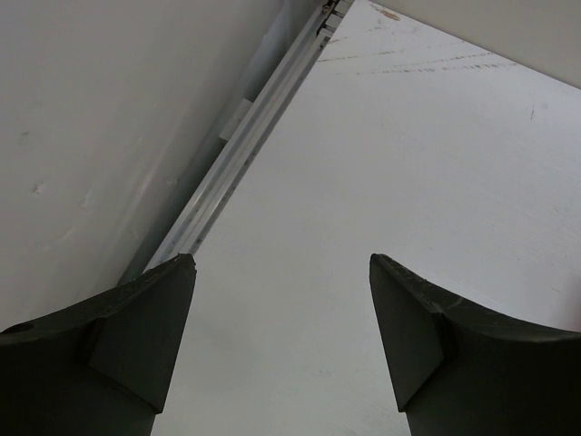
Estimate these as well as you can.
Which of these two is further from the camera: point [497, 65], point [136, 167]?
A) point [497, 65] B) point [136, 167]
-> A)
distance from camera to point [410, 264]?
A) 42 centimetres B) 25 centimetres
-> A)
Based on this photo, what's the distance between point [330, 309] and point [410, 264]?
A) 4 centimetres B) 5 centimetres C) 11 centimetres D) 8 centimetres
-> C)
Point [525, 91] — depth?
A) 48 centimetres B) 74 centimetres
-> A)
distance camera point [130, 362]
A) 4 centimetres B) 9 centimetres
-> B)
How far into the scene is point [227, 341], counting from the camera?
A) 19 centimetres B) 41 centimetres
-> B)
Now find how far point [136, 167] is from point [525, 91].
A) 92 centimetres B) 28 centimetres C) 51 centimetres D) 168 centimetres
-> C)
